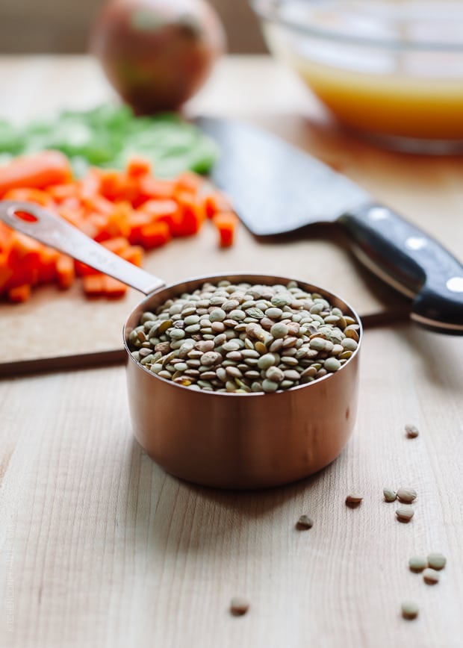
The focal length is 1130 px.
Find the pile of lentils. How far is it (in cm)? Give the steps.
Pixel: (245, 338)
Opposite edges: (128, 340), (357, 334)
Size in pixels = sqrt((357 - 128)^2 + (340 - 334)^2) = 229 px
Real size: about 8.0 cm
Distance = focal length * real size / size in pixels = 1130 * 8.0 / 229 = 39.5 cm
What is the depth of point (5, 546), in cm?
37.0
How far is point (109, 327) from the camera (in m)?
0.479
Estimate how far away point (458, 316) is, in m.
0.438
